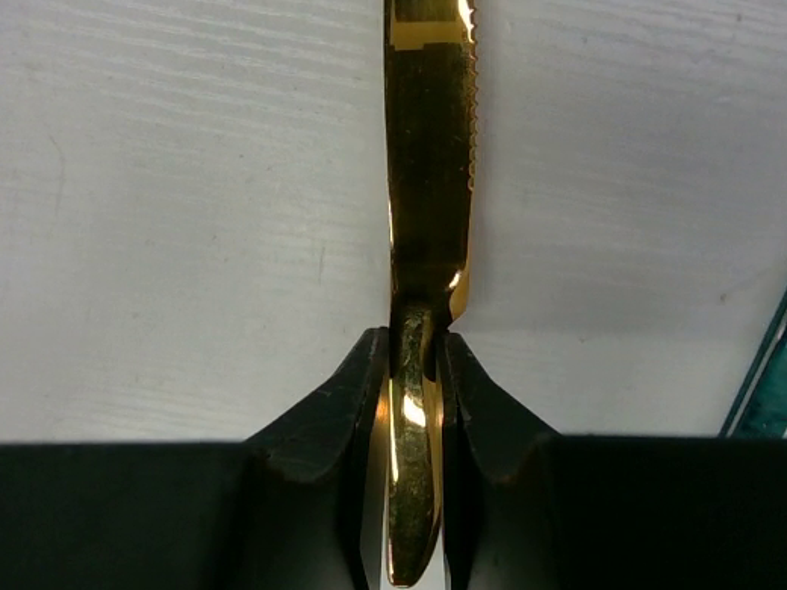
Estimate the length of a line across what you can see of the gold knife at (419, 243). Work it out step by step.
Actual span ≈ 1.7 cm
Edges: (391, 243), (466, 243)
Span in the image = 466 - 391 = 75 px
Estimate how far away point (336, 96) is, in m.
0.133
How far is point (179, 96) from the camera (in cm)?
13.5
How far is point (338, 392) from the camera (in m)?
0.100
